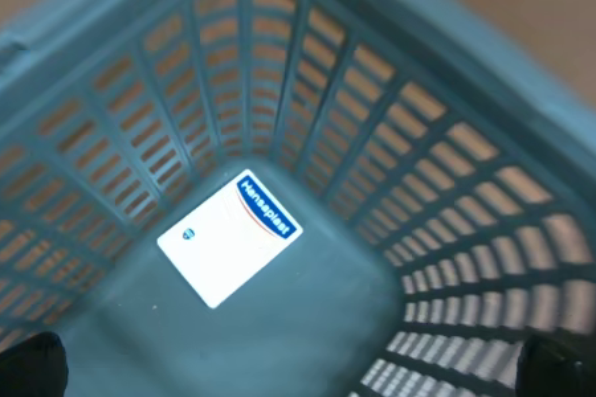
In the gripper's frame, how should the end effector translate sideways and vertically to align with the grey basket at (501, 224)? 0.124 metres to the right, 0.046 metres down
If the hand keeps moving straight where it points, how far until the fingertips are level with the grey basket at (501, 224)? 0.146 metres
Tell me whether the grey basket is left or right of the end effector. right
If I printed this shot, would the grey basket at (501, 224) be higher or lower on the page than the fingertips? higher
